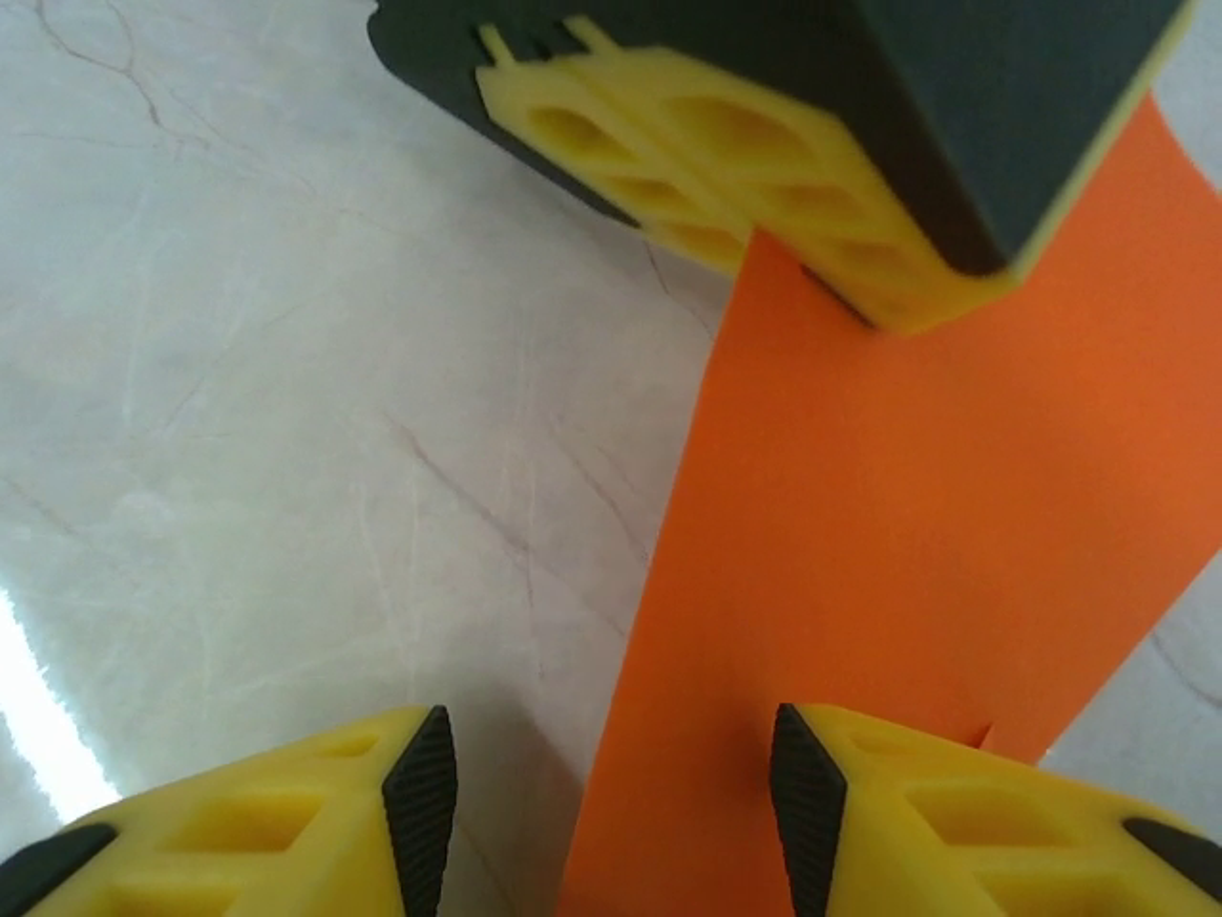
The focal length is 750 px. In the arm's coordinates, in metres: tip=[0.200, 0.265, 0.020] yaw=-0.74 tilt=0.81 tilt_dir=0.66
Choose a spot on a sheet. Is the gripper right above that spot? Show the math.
Sheet: pixel (917, 535)
Where the gripper would land: (609, 743)
Gap right in the image: about 0.044 m
Gap up in the image: about 0.028 m
Image right, in the arm's axes = (cos(yaw), sin(yaw)) = (cos(-0.74), sin(-0.74)) = (0.738, -0.674)
Image up, in the arm's axes = (-sin(yaw), cos(yaw)) = (0.674, 0.738)
Move = gap right * image right + gap up * image up = 0.044 * (0.738, -0.674) + 0.028 * (0.674, 0.738) = (0.051, -0.009) m
Goal = tip + move = (0.200, 0.265) + (0.051, -0.009) = (0.251, 0.256) m
Length of the move = sqrt(0.051^2 + (-0.009)^2) = 0.052 m
Lined up (within 0.02 m)? 0.052 >= 0.02, so no
